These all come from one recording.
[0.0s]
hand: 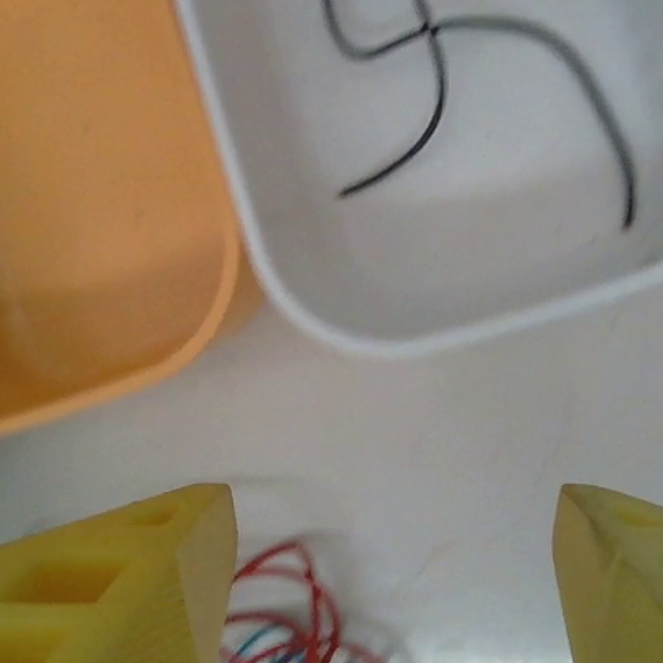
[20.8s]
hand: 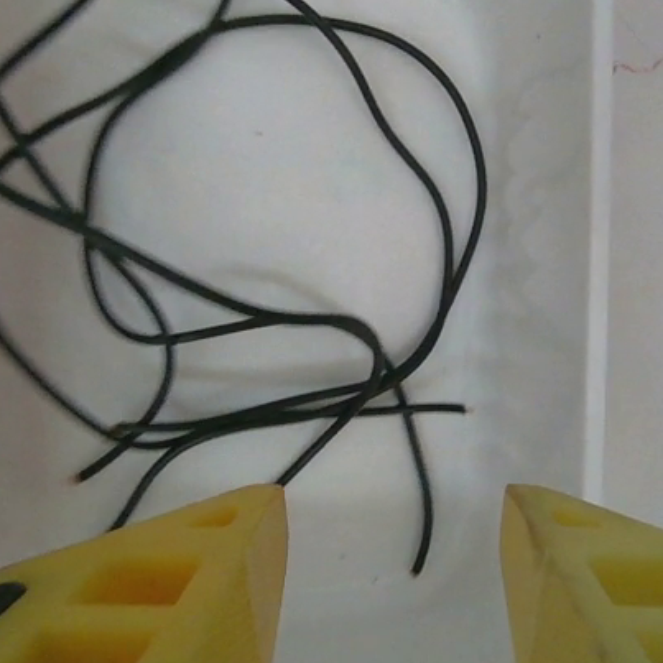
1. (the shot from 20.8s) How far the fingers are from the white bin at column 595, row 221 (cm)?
around 10.1cm
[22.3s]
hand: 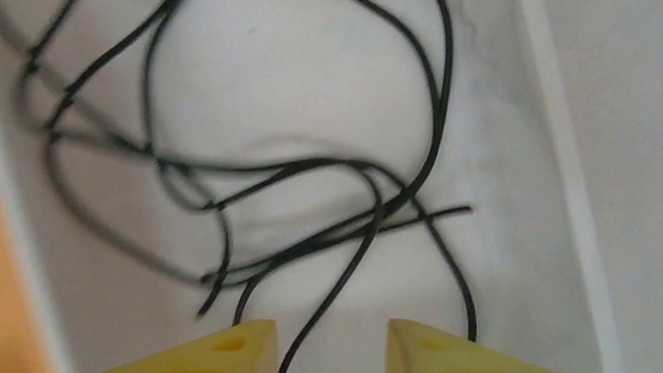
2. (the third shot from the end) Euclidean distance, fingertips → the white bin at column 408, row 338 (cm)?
around 11.7cm
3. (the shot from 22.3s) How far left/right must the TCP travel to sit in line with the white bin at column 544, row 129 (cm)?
right by 5.6cm
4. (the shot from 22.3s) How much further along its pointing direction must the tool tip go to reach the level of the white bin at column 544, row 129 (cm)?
around 4.9cm
